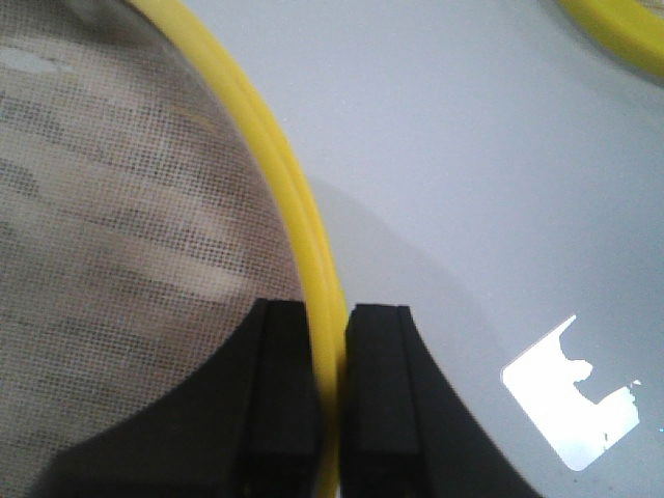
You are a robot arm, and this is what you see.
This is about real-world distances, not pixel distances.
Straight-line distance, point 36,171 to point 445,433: 143 mm.
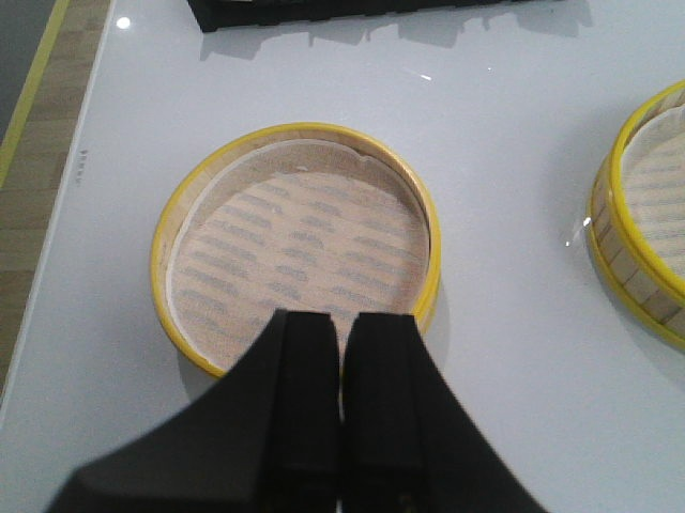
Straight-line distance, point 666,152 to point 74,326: 509 mm.
